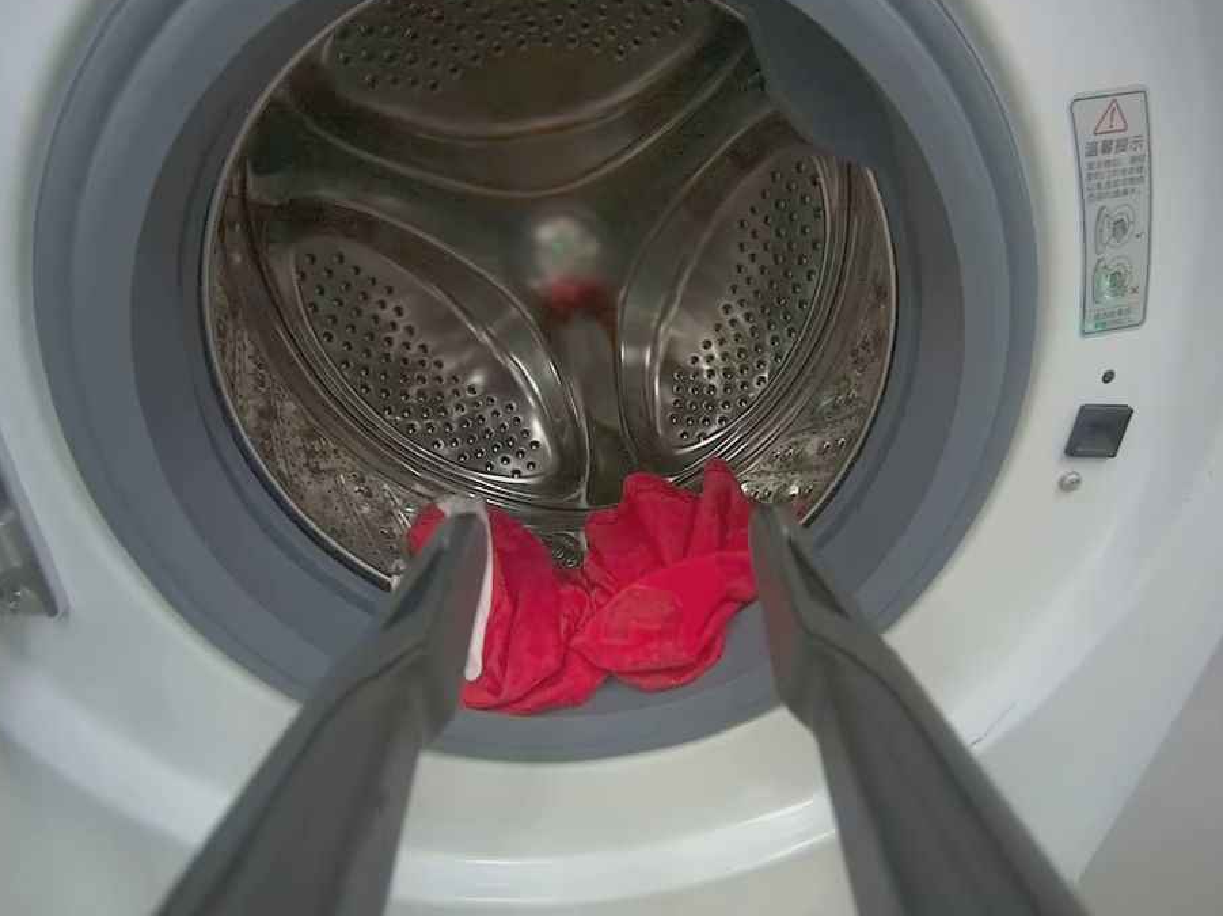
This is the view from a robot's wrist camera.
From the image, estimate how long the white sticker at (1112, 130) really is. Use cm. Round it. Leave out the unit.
8
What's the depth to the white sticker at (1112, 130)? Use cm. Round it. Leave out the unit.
20
